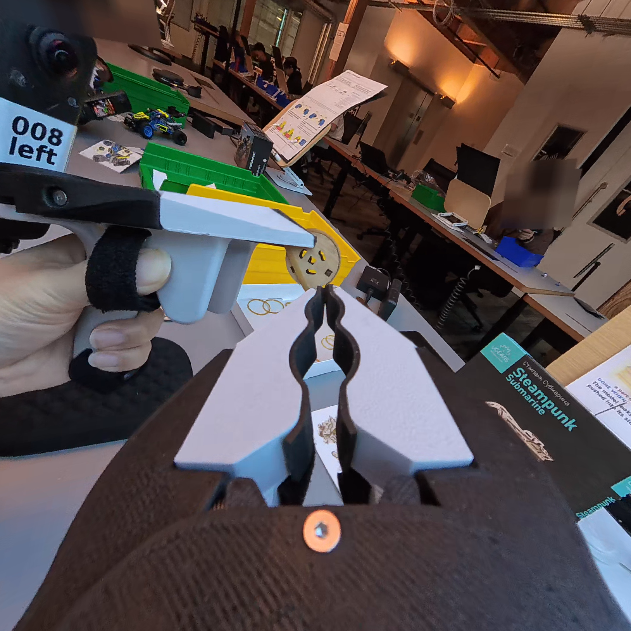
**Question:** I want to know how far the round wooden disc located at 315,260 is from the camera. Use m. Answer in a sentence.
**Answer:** The distance from the camera to the round wooden disc located at 315,260 comes out to 0.148 m.

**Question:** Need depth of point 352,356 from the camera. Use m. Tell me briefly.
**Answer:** Measured from the camera, point 352,356 is 0.094 m away.

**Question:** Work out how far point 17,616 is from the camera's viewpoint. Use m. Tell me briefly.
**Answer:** The camera is separated from point 17,616 by 0.205 m.

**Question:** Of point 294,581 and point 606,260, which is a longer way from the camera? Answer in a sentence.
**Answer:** In this photo, of point 294,581 and point 606,260, the more distant one is point 606,260.

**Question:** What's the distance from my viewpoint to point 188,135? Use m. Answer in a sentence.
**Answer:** Seen from the camera, point 188,135 lies at a depth of 1.260 m.

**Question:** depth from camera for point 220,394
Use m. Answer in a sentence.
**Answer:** Relative to the camera, point 220,394 sits at a depth of 0.081 m.

